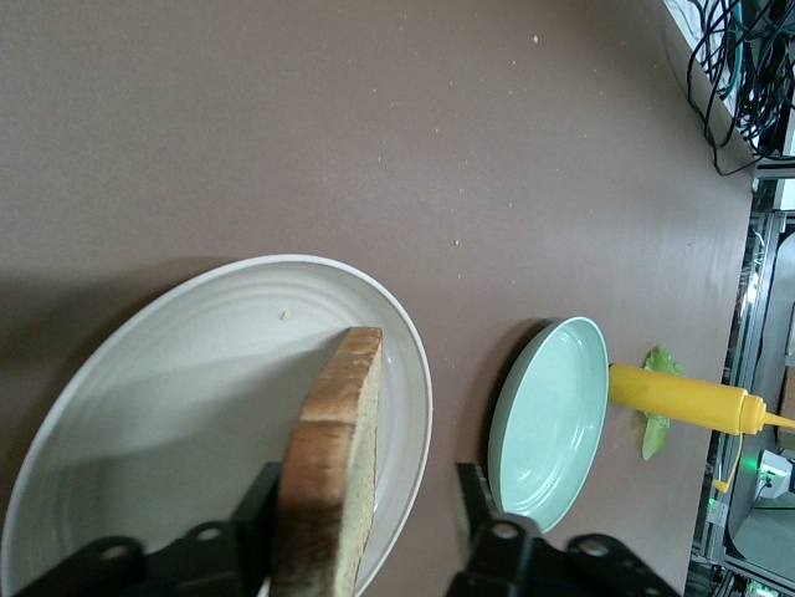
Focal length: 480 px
Query: Robot: what's my move to the slice at (327, 484) in my own frame, on all axes? I need it in millimeters. Tell me briefly.
Result: Approximately 9 mm left, 18 mm up and 37 mm back.
Query: how far is the blue plate at (548, 419) off the gripper centerline, left or right? I need it in millimeters. Tell me briefly.
Result: 152 mm right, roughly.
